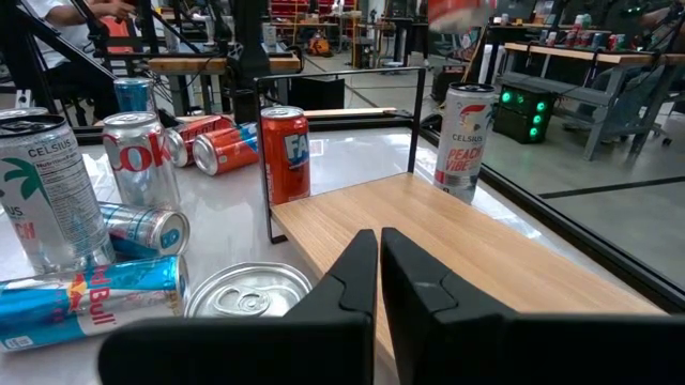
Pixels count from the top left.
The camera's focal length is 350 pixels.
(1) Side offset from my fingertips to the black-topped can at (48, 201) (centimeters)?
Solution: left: 23.4
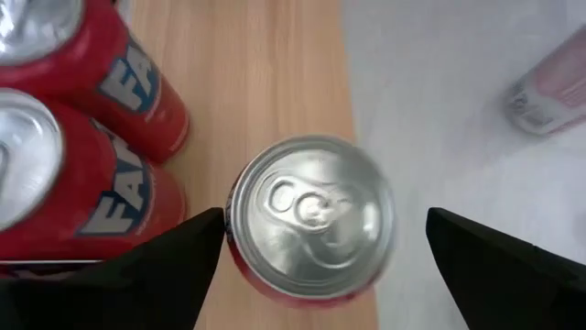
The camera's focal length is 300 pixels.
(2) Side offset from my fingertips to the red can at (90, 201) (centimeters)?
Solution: left: 8.7
